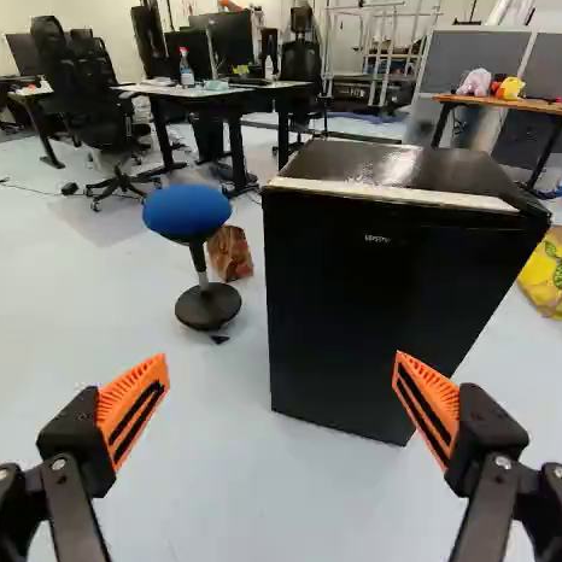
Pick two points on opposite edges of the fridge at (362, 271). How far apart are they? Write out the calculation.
Real span ≈ 51.7 cm
Endpoints: (262, 205), (473, 344)
Apparent span = √((473 − 262)² + (344 − 205)²) = 253 px
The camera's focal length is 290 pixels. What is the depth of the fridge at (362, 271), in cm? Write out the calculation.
Distance from the camera = focal length × real span / apparent span = 290 × 51.7 / 253 = 59.3 cm
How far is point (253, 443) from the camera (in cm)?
94.5
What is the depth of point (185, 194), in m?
0.97
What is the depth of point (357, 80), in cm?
470.7
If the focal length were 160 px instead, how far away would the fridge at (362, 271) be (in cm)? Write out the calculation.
Distance from the camera = focal length × real span / apparent span = 160 × 51.7 / 253 = 32.7 cm
